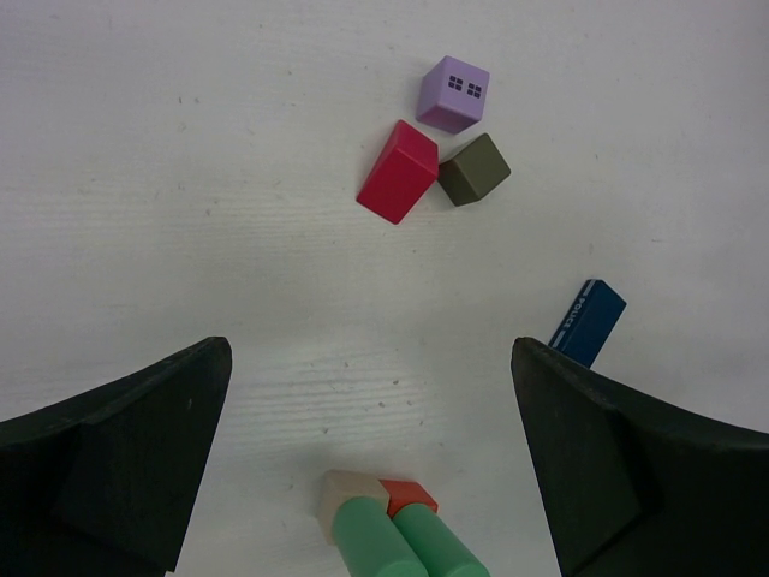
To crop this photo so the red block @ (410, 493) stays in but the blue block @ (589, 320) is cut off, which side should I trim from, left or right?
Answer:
right
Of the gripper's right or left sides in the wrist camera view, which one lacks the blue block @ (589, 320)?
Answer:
left
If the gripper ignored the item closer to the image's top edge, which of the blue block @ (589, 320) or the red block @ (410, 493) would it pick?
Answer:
the red block
